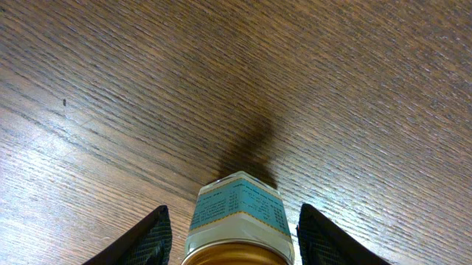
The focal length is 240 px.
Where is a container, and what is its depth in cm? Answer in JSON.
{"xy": [240, 232], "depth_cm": 7.7}
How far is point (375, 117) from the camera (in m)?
0.104
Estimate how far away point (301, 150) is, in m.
0.110
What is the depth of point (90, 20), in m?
0.092
